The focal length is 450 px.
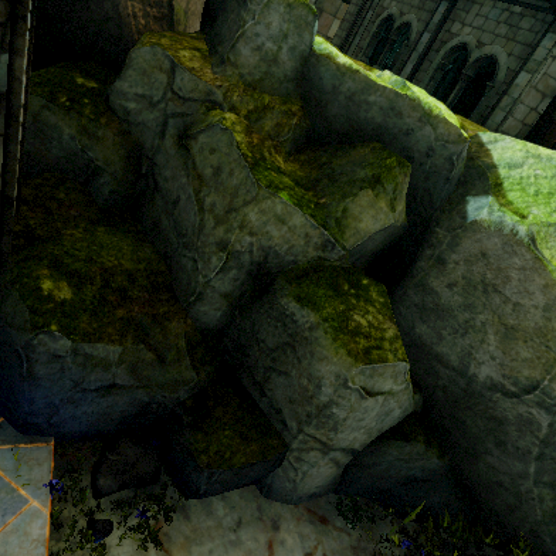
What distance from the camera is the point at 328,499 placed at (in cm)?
553

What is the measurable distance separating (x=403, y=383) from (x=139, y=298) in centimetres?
274

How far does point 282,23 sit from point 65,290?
12.1 feet

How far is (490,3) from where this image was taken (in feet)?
35.3

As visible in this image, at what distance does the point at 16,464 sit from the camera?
419 cm

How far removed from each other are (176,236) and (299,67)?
98.2 inches

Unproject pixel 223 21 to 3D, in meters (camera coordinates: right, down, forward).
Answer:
(-0.68, -3.22, 5.34)

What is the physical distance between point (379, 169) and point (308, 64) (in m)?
1.59

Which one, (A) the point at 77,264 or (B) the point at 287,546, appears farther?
(B) the point at 287,546

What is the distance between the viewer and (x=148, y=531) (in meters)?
4.38

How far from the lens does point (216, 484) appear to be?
452 centimetres

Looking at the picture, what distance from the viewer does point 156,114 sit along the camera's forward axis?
17.0 ft

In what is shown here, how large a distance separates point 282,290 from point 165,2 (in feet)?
14.0

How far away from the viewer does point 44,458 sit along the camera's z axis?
170 inches

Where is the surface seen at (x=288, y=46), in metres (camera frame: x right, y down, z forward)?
(0.13, -2.74, 5.03)

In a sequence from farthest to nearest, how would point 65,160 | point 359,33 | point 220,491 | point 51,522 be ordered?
point 359,33 > point 65,160 > point 220,491 > point 51,522

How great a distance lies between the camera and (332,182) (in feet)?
16.6

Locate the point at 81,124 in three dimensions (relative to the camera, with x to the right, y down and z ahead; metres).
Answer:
(-2.33, -1.85, 5.23)

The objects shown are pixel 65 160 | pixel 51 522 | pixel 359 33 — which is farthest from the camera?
pixel 359 33

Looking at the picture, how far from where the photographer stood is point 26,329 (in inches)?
153

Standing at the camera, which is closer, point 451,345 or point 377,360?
point 377,360

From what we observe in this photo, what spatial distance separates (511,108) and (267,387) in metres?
8.81

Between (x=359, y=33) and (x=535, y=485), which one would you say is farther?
(x=359, y=33)
